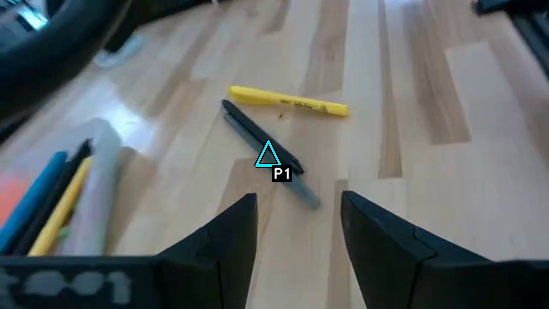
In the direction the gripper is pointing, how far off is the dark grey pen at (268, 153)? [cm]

~12cm

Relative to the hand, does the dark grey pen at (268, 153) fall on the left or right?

left

